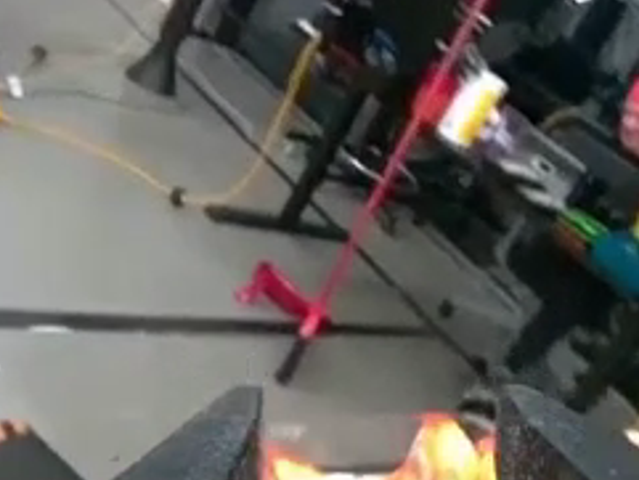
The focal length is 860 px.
what is the distance from camera to the point at <128, 192> minus the distance to the point at <218, 417>
A rough figure will do. -> 270 centimetres
From where this photo was taken, how far away is the point at <494, 306>? A rough figure will do. -> 345 centimetres
The point at <269, 380> vs the point at <486, 322>, which is nearer the lens? -> the point at <269, 380>
depth of the point at <335, 277>
A rough figure will do. -> 281 centimetres
I'd like the distance from the camera to the point at <311, 282>. A rough figure will do. -> 291 centimetres
distance from the point at <218, 417> to the point at <311, 282>? A rough figure will do. -> 282 centimetres
